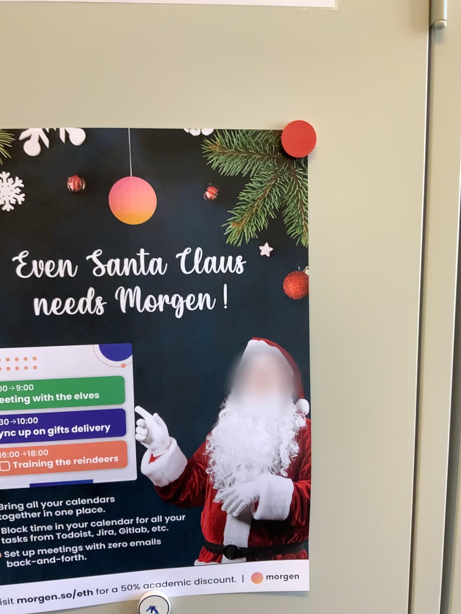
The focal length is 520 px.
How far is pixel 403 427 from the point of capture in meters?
0.48

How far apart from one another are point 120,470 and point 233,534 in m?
0.12

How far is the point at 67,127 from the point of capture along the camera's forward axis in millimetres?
417

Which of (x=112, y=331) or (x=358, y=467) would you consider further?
(x=358, y=467)

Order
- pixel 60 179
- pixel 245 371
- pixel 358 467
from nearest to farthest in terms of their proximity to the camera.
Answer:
pixel 60 179, pixel 245 371, pixel 358 467

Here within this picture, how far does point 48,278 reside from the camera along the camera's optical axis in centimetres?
43

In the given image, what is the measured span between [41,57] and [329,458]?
422 mm

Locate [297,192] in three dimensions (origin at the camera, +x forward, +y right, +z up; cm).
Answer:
(44, 6, 9)

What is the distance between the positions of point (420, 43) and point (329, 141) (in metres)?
0.11

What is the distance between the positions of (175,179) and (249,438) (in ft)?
0.77

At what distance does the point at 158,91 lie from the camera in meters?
0.42

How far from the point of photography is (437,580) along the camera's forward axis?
20.2 inches

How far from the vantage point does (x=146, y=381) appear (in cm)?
44

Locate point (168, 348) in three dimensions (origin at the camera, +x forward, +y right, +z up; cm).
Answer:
(44, -5, -4)

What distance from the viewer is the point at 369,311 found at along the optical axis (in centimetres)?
47

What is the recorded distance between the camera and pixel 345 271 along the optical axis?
0.46 meters

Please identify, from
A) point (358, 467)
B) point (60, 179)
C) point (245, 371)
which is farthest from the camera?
point (358, 467)

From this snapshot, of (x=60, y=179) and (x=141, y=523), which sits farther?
(x=141, y=523)

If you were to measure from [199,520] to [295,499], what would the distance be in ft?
0.29

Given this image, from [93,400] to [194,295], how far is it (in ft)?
0.40

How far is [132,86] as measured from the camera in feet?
1.37

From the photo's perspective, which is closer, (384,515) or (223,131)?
(223,131)

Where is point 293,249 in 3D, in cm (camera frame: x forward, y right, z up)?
(45, 6, 4)
